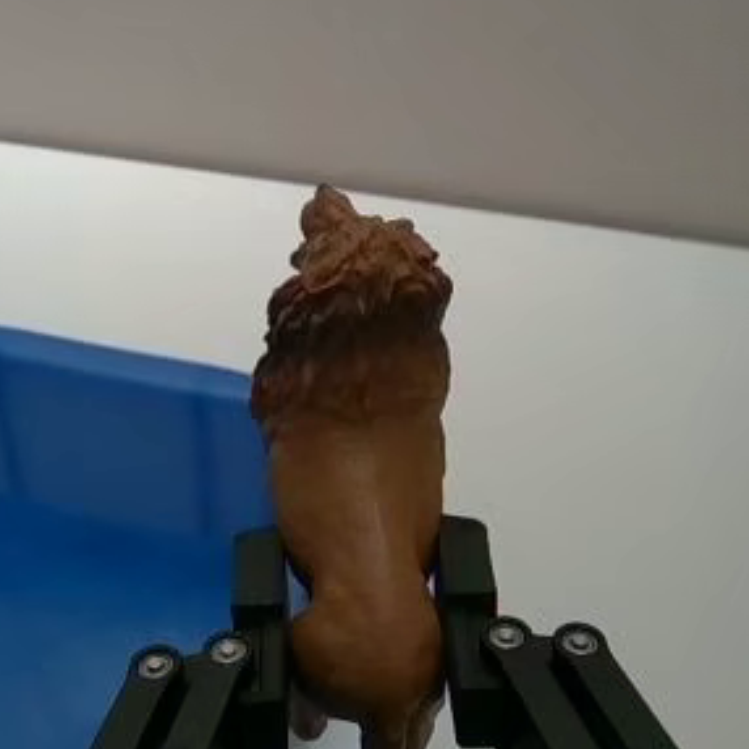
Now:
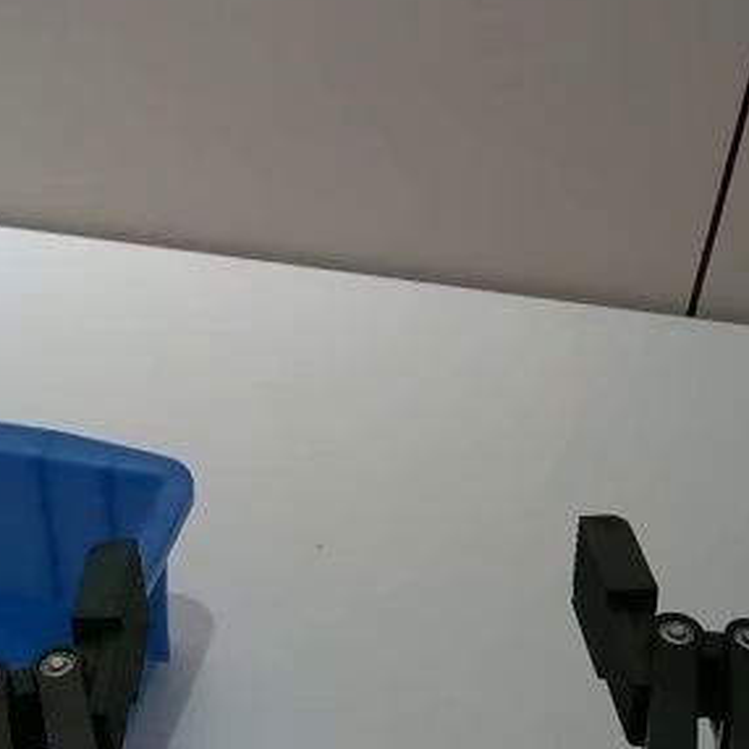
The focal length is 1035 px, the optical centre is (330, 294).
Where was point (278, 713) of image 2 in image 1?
hidden
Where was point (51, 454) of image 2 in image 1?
[210, 390]
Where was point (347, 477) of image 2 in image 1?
[497, 423]
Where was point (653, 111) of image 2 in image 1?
out of view
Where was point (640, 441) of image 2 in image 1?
out of view
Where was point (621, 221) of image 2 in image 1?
out of view
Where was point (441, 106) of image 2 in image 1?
[595, 34]
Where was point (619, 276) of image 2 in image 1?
out of view
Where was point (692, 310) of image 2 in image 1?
out of view
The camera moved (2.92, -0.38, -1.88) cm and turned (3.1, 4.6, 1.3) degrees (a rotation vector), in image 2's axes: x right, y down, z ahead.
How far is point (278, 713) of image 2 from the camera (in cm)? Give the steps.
Match in image 1: hidden, so can't triangulate
Estimated depth ≈ 34.4 cm
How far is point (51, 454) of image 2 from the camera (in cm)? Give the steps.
Match in image 1: (210, 390)
Lens distortion: small
Without the rotation = (210, 390) rotated by (-3.1, -4.6, -1.3) degrees = (127, 452)
Parallax in x = 127 − 51 = 76 px
Pixels from centre = 127 − 330 = -203 px
Depth = (focal length × move right − pixels from centre × move ahead) / parallax = (1035 × 2.92 − (-203) × (-1.88)) / 76 = (3022.2 − 381.64) / 76 = 2640.56 / 76 = 34.7 cm
